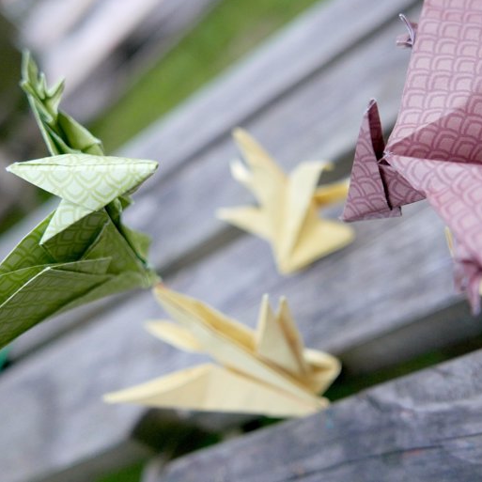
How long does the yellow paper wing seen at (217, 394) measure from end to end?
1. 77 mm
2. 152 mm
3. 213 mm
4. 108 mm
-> 1
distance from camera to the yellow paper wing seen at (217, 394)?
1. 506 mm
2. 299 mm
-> 2
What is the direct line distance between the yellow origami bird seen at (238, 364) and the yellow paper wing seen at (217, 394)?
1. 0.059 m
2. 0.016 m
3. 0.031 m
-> 2
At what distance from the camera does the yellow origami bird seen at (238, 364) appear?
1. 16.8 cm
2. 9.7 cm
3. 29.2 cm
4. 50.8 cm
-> 3
